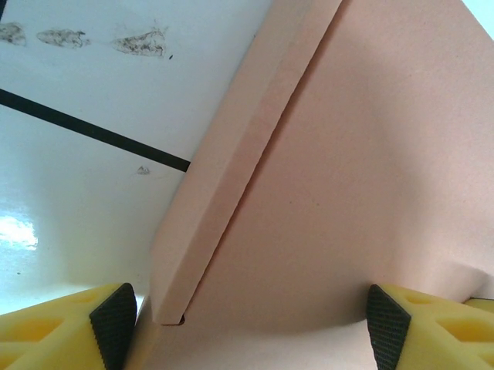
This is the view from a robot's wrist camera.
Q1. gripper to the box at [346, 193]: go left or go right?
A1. The lateral correction needed for the box at [346, 193] is to the right.

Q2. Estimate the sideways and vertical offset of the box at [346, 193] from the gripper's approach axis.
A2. In gripper coordinates, pointing the fingers straight at the box at [346, 193] calls for a shift of 2.8cm right and 3.1cm up.

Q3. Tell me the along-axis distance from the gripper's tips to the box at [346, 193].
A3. The remaining forward travel before the fingers are even with the box at [346, 193] is 1.0cm.

